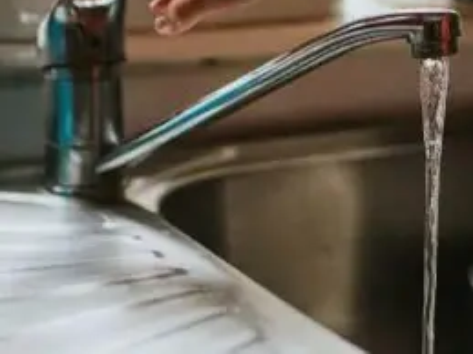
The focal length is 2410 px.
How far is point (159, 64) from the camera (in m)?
1.586
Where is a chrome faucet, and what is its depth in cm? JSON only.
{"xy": [101, 79], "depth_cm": 147.3}
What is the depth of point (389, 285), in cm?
166.1
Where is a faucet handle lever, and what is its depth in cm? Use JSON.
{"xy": [86, 22], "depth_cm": 144.7}
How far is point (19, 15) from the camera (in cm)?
154.1
